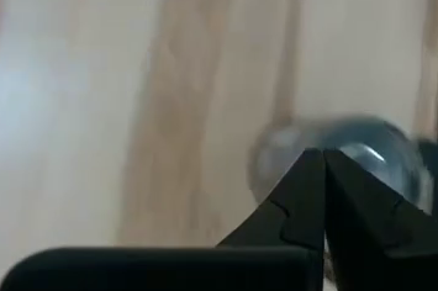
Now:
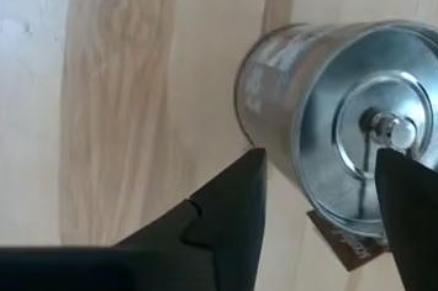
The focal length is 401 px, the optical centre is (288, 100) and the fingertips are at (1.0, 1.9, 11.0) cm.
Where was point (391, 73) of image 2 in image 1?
[358, 144]
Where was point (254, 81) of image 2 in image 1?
[266, 157]
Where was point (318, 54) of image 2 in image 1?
[312, 138]
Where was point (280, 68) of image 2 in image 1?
[287, 144]
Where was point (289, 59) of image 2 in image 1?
[292, 142]
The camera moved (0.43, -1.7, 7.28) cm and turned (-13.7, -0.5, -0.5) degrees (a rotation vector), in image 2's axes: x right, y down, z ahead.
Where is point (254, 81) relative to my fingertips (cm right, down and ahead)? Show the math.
In image 1: (266, 157)
Lens distortion: small
With the camera's turn undone = (266, 157) rotated by (13.7, 0.5, 0.5) degrees = (270, 60)
Parallax in y = 60 - 81 = -21 px
Pixels from centre = 60 - 100 = -40 px
Depth = (focal length * move down - pixels from centre * move ahead) / parallax = (401 * (-1.7) - (-40) * 7.28) / (-21) = (-681.7 - (-291.2)) / (-21) = -390.5 / (-21) = 18.6 cm
Right of the camera = (x - centre x) * depth / focal length = (254 - 288) * 18.6 / 401 = -1.6 cm
Down from the camera = (y - centre y) * depth / focal length = (81 - 100) * 18.6 / 401 = -0.9 cm
From the fingertips = (right, down, depth) - fingertips = (-1.6, -0.9, 18.6) - (1.0, 1.9, 11.0) = (-2.6, -2.8, 7.6) cm
Between the fingers? no
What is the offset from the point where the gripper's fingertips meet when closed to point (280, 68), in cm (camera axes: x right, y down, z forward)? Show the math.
In image 1: (287, 144)
Lens distortion: small
With the camera's turn undone = (287, 144) rotated by (13.7, 0.5, 0.5) degrees = (291, 48)
Parallax in y = 48 - 68 = -20 px
Pixels from centre = 48 - 100 = -52 px
Depth = (focal length * move down - pixels from centre * move ahead) / parallax = (401 * (-1.7) - (-52) * 7.28) / (-20) = (-681.7 - (-378.56)) / (-20) = -303.14 / (-20) = 15.2 cm
Right of the camera = (x - centre x) * depth / focal length = (280 - 288) * 15.2 / 401 = -0.3 cm
Down from the camera = (y - centre y) * depth / focal length = (68 - 100) * 15.2 / 401 = -1.2 cm
From the fingertips = (right, down, depth) - fingertips = (-0.3, -1.2, 15.2) - (1.0, 1.9, 11.0) = (-1.3, -3.1, 4.2) cm
Between the fingers? no
